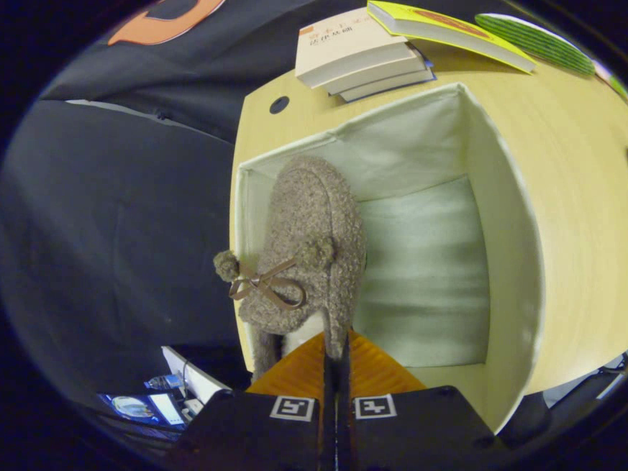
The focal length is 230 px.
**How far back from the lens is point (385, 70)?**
9.7 inches

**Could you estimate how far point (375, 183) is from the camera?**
9.2 inches

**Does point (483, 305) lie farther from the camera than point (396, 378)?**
yes

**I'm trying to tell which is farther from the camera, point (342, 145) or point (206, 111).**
point (206, 111)

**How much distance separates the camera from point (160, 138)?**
23.9 inches

